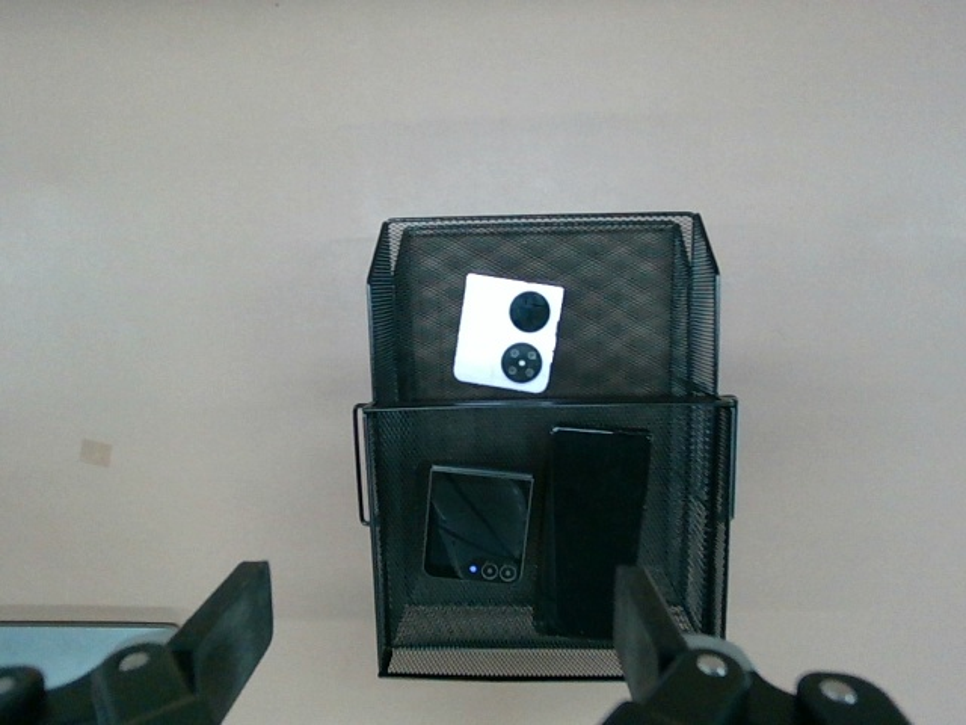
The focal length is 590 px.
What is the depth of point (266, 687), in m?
0.59
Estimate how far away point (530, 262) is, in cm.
52.2
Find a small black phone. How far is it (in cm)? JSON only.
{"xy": [598, 467], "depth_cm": 41.4}
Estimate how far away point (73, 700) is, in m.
0.10
